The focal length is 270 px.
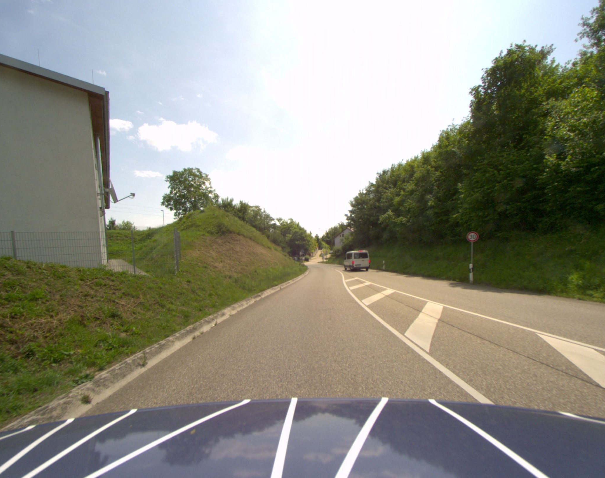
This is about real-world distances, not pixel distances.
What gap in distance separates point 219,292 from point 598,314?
11.8 metres

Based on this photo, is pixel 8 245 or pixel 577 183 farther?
pixel 577 183

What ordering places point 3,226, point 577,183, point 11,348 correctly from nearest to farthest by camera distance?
point 11,348 < point 3,226 < point 577,183

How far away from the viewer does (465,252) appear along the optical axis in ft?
61.9

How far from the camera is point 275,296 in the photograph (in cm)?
1279

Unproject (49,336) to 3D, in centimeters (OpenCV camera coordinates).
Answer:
(-388, 149, 385)

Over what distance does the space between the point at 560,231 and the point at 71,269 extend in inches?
796

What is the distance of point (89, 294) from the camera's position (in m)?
5.47

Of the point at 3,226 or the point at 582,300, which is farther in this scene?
the point at 582,300

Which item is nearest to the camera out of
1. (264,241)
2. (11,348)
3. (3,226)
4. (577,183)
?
(11,348)

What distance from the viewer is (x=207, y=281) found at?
1039 centimetres

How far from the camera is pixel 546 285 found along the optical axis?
36.4 feet

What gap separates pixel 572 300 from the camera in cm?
922

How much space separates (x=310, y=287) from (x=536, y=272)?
10.8 meters

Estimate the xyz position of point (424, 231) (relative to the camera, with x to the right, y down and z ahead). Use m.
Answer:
(11.56, -0.60, 26.04)

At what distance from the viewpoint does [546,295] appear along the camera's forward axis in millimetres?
10713

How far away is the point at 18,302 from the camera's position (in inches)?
167

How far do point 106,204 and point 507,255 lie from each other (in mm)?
19481

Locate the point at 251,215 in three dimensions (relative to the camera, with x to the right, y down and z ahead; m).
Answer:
(-12.03, -5.36, 62.56)

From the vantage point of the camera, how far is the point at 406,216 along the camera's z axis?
27.8 metres

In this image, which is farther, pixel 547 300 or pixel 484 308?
pixel 547 300

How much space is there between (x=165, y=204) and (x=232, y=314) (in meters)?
41.7

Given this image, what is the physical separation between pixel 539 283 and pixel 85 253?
1711cm
